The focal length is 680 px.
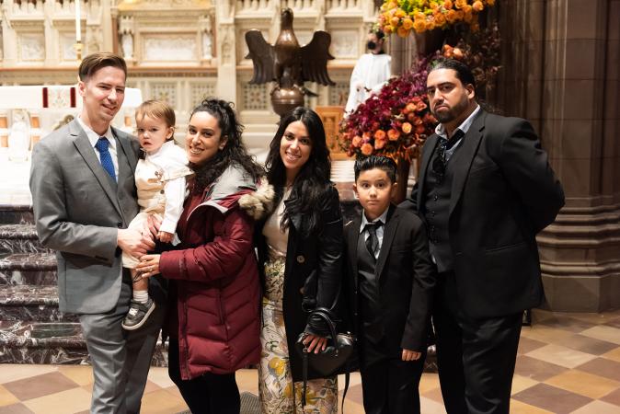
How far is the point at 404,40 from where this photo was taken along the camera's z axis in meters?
6.50

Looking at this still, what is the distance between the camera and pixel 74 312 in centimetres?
254

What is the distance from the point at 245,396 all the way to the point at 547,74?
3.39 m

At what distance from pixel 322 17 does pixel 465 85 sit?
841 centimetres

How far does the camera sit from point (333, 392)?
2797mm

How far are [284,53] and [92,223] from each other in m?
4.78

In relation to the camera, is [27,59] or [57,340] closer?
[57,340]

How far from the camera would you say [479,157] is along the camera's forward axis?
252cm

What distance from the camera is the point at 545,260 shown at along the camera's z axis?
545cm

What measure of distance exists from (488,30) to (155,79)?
6798 millimetres

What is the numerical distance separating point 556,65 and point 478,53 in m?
0.62

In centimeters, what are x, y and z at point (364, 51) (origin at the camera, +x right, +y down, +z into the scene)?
(85, -240, 1059)

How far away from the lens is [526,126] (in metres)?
2.47

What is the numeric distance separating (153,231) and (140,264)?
14cm

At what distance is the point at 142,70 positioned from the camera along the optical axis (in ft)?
35.6

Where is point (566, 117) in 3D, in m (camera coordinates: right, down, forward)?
(1.98, -0.69, 5.29)

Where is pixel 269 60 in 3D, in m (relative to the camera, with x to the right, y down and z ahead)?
(-0.46, -1.64, 7.66)

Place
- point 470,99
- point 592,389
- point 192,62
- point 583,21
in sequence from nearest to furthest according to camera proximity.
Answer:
point 470,99 < point 592,389 < point 583,21 < point 192,62

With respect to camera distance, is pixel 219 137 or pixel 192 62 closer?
pixel 219 137

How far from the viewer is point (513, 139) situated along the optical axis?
2434 millimetres

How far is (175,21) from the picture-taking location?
35.8 ft

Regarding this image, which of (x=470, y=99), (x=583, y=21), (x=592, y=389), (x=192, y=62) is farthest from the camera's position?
(x=192, y=62)

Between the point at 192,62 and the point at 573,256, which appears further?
the point at 192,62
